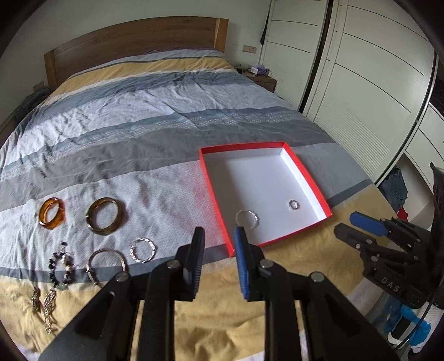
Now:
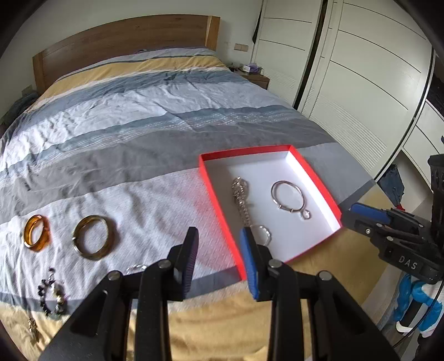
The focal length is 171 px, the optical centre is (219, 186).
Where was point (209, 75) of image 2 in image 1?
[216, 77]
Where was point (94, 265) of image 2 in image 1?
[103, 239]
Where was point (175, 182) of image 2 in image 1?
[178, 172]
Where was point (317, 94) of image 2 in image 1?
[322, 96]
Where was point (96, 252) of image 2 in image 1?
[106, 227]
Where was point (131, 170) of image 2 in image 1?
[140, 161]
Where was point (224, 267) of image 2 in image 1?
[215, 244]
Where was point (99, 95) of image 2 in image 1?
[111, 93]
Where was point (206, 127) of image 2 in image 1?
[209, 126]
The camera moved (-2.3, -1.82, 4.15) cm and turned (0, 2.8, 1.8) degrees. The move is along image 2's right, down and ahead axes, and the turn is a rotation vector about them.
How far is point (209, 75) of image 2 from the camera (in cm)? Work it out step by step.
In image 1: (216, 77)
Lens distortion: too large to triangulate
Depth ≈ 85.0 cm
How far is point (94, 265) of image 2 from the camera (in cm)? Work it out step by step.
In image 1: (103, 239)
Lens distortion: too large to triangulate
Depth ≈ 17.3 cm
